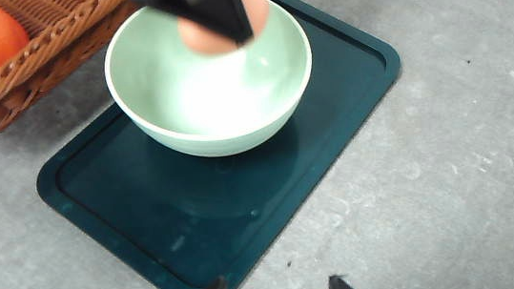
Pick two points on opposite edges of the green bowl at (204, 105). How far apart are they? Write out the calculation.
Actual size ~ 12.5 cm
Opposite edges: (107, 85), (309, 76)
Size in pixels = sqrt((309 - 107)**2 + (85 - 76)**2) = 202 px
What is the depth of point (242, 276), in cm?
27.4
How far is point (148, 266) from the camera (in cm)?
27.3
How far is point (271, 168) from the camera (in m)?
0.32
